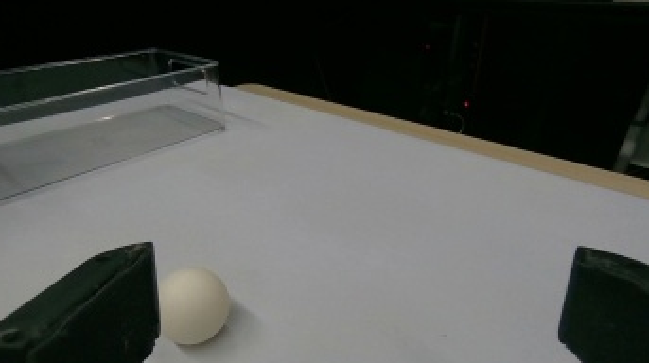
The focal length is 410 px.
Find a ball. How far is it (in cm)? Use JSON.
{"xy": [193, 305], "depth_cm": 20.0}
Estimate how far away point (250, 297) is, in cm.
25.1
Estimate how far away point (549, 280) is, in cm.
25.4
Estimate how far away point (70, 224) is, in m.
0.33
